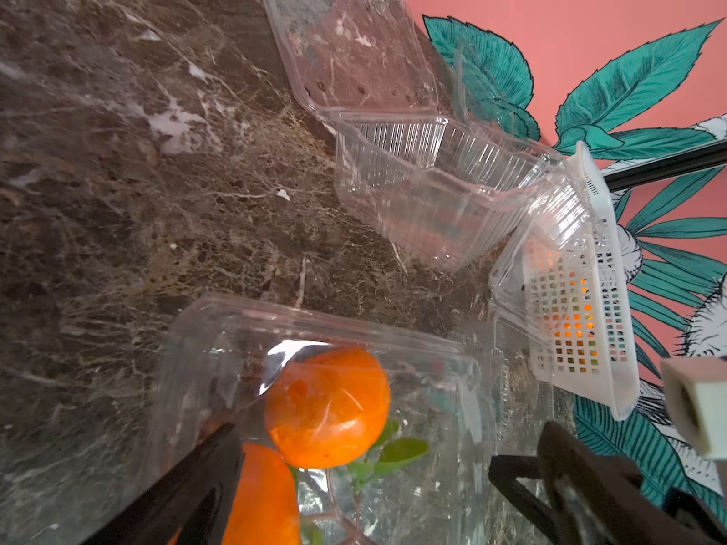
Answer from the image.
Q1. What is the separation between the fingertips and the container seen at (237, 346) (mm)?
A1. 108

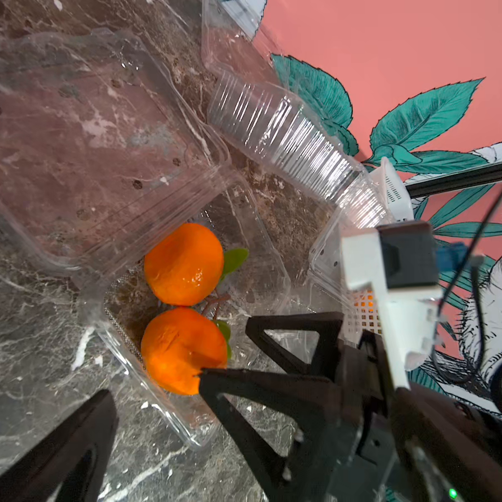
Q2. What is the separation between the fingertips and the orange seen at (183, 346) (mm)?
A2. 102

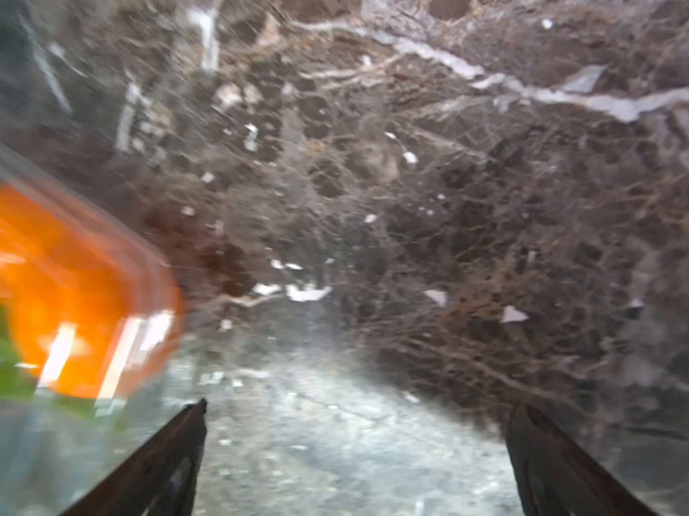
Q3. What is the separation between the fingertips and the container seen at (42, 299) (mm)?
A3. 133

